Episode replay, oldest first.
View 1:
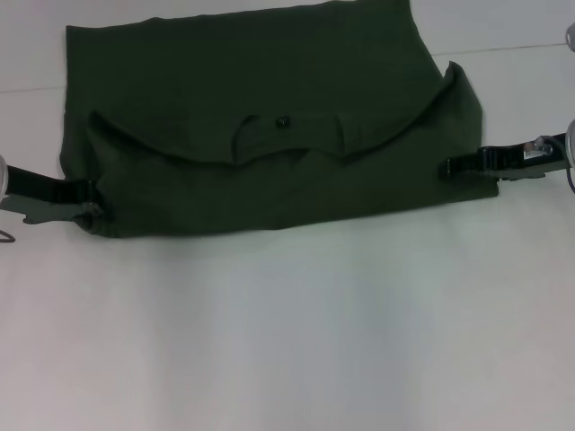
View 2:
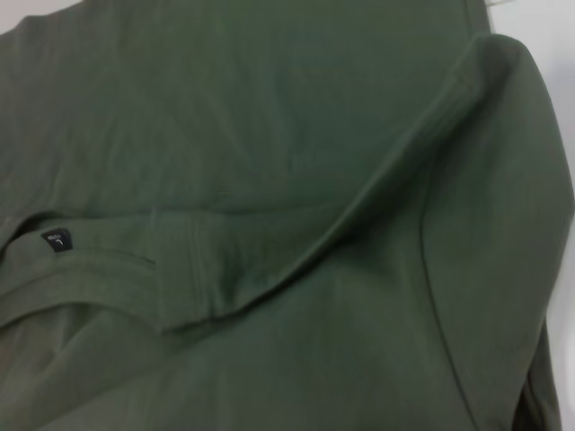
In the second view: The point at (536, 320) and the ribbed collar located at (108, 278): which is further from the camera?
the ribbed collar located at (108, 278)
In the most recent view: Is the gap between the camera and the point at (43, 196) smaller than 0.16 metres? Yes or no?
no
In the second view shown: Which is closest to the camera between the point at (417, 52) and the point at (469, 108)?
the point at (469, 108)
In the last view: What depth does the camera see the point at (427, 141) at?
0.259 metres
